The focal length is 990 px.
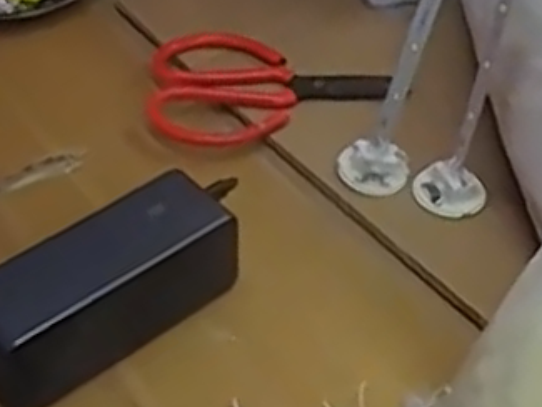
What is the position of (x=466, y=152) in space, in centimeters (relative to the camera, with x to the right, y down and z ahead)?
(10.3, -2.7, 52.9)

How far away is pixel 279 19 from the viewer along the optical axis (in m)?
0.698

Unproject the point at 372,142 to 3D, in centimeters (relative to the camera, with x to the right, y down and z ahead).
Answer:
(5.6, -3.4, 55.0)

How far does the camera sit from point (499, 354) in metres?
0.398

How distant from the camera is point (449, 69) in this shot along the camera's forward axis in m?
0.617

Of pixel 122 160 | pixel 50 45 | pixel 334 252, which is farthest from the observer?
pixel 50 45

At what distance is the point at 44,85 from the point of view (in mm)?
718

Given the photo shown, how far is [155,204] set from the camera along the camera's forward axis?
479 mm

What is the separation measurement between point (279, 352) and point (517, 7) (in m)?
0.206

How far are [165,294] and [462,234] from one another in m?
0.173

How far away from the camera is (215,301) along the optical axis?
507 millimetres

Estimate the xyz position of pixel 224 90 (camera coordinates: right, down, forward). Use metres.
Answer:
(-0.029, -0.070, 0.615)

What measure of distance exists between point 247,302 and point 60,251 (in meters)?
0.103

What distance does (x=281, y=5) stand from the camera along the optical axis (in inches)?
27.62

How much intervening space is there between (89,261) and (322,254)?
139mm

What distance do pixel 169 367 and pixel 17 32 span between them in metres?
0.322

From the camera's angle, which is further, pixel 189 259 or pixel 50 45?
pixel 50 45

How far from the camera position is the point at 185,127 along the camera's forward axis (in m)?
0.599

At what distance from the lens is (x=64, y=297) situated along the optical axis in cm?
43.1

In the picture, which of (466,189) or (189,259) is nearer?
(189,259)

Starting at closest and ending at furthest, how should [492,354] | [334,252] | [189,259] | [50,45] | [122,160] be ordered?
[492,354], [189,259], [334,252], [122,160], [50,45]

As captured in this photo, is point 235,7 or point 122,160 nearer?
point 122,160

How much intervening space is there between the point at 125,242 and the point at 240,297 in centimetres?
7.9
